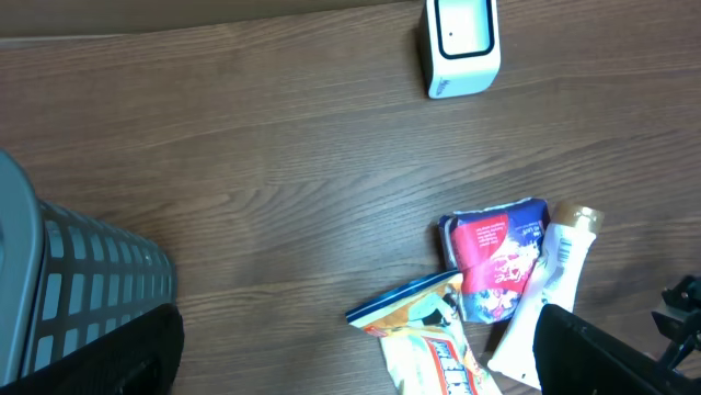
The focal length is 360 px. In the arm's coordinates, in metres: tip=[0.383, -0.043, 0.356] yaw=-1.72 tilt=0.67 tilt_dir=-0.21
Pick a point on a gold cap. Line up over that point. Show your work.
Gold cap: pixel (575, 215)
Going straight down, the gripper lands at: (337, 285)
Gap right in the picture ≈ 0.251 m
Gap up in the picture ≈ 0.077 m
Picture right, in the arm's axes = (cos(yaw), sin(yaw)) = (cos(-1.72), sin(-1.72)) = (-0.149, -0.989)
Picture up, in the arm's axes = (-sin(yaw), cos(yaw)) = (0.989, -0.149)
Move = gap right × picture right + gap up × picture up = 0.251 × (-0.149, -0.989) + 0.077 × (0.989, -0.149) = (0.039, -0.260) m
New position = tip + move = (0.383, -0.043) + (0.039, -0.260) = (0.422, -0.303) m
Distance to move = √(0.039² + (-0.260)²) = 0.263 m
Already lined up (within 0.02 m)? 0.263 ≥ 0.02, so no
